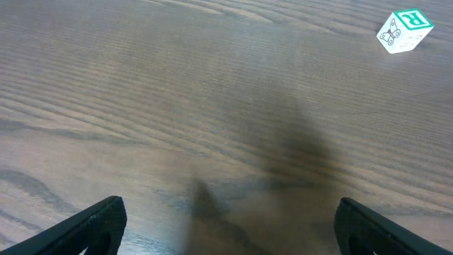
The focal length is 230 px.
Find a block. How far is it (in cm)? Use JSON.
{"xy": [408, 25], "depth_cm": 22.3}
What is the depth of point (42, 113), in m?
0.207
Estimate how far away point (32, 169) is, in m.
0.182
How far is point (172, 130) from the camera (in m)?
0.200
